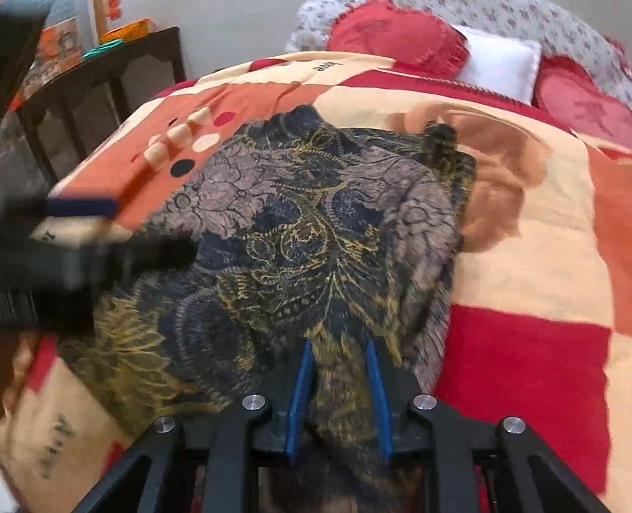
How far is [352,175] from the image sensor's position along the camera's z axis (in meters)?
0.214

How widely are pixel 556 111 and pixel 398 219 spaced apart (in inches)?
30.26

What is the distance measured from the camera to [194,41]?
1.313 m

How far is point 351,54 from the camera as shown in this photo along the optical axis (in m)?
0.469

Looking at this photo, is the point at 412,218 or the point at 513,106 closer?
the point at 412,218

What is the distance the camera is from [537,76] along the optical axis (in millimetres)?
542

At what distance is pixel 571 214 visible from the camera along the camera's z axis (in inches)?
7.16

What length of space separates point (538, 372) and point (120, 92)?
2.745 meters

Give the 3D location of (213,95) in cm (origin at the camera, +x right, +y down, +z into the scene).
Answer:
(-15.2, -23.3, 36.7)

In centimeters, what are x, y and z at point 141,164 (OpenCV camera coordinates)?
(-19.5, -10.3, 27.9)

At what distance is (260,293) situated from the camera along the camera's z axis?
0.149m

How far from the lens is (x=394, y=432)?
0.220 feet

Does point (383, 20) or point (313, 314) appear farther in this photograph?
point (383, 20)

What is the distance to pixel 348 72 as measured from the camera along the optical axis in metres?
0.368

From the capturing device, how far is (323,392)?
10.3cm

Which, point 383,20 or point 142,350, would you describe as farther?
point 383,20

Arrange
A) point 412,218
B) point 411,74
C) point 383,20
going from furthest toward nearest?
point 383,20 > point 411,74 > point 412,218

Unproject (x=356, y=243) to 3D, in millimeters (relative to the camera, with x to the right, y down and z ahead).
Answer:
(23, -7, 165)

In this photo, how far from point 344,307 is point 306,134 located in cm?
18.3

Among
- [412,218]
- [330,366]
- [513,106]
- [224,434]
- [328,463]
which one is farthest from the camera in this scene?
[513,106]

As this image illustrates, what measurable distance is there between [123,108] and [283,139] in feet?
8.175

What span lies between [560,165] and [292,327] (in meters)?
0.280

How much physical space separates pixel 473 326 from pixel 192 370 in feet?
0.485
